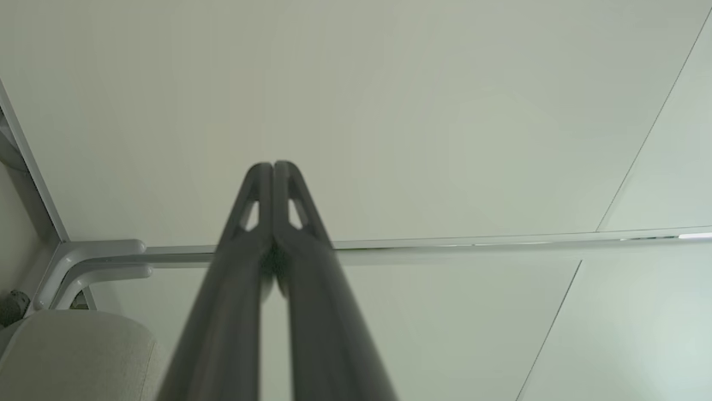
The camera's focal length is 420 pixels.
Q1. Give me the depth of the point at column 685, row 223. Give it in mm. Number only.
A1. 1059

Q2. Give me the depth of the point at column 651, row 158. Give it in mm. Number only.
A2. 913

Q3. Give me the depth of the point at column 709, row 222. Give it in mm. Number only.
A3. 1070

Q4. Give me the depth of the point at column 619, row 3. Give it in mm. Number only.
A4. 693

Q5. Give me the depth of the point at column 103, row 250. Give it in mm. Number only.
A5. 865

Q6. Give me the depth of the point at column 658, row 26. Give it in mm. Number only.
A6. 729

